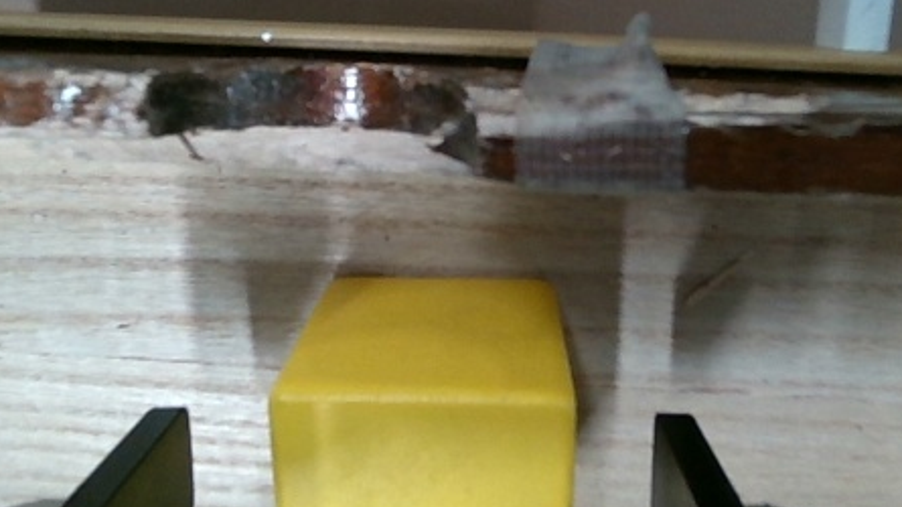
Query: Say how far the tool tip is from the yellow block located at (x=424, y=447). Use mm.
Result: 39
